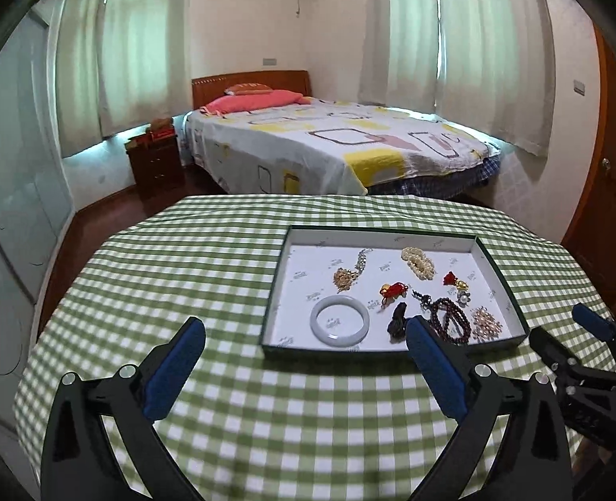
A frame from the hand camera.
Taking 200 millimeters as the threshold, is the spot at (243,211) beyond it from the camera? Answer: Yes
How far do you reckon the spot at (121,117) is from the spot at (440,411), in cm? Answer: 251.8 centimeters
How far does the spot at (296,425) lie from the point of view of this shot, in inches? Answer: 7.2 inches
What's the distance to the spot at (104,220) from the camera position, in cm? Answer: 153.5 centimeters
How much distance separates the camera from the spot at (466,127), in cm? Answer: 131.6 centimeters
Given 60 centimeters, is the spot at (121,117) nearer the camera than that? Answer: No
